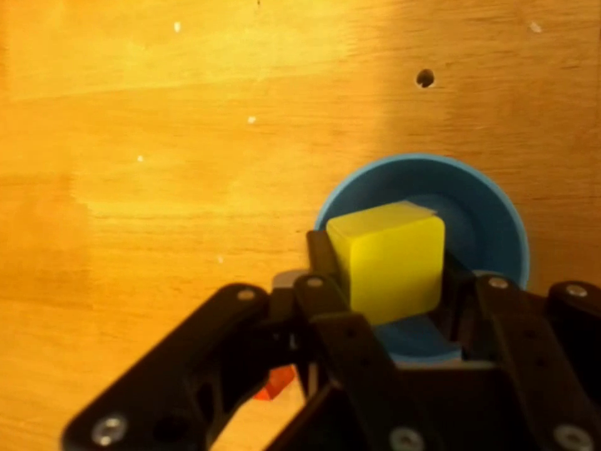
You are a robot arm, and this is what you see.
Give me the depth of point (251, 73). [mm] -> Somewhere near 297 millimeters.
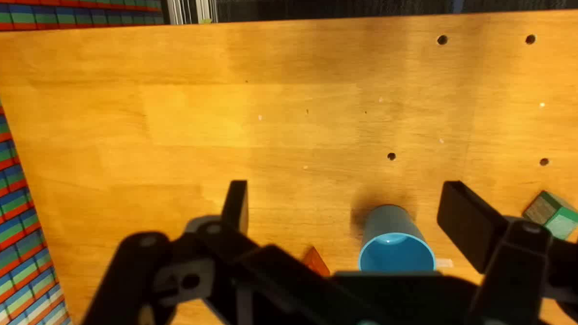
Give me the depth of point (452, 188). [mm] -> Somewhere near 151 millimeters.
